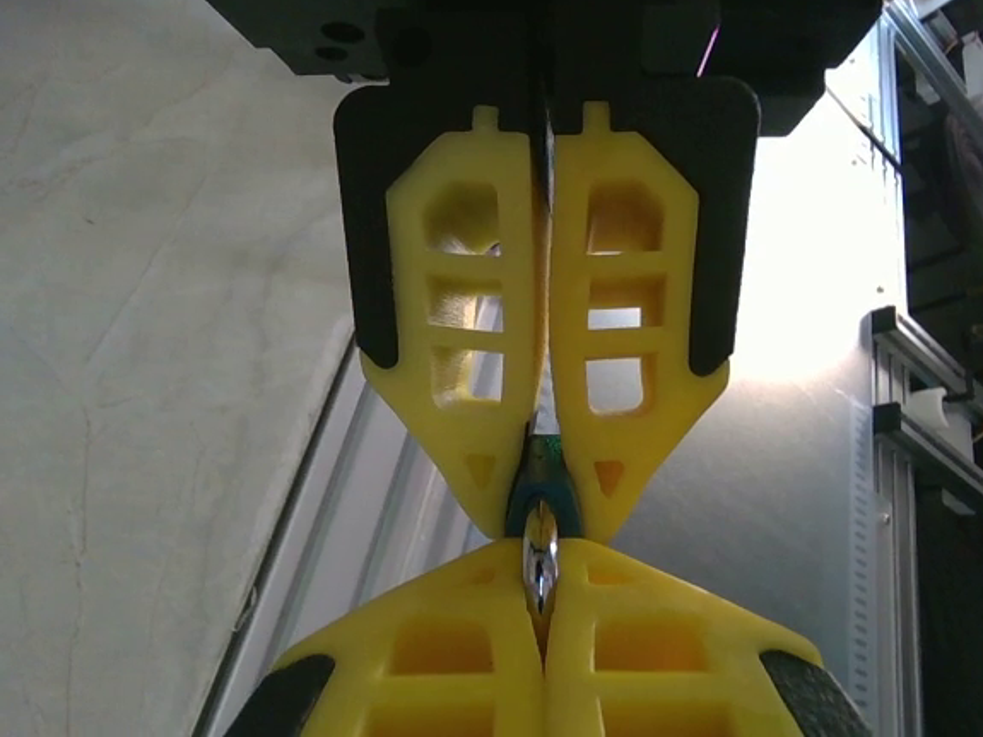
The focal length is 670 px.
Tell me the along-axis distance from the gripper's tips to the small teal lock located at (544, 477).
Looks like 0.8 centimeters.
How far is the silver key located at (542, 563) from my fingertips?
Looks like 1.3 centimeters.
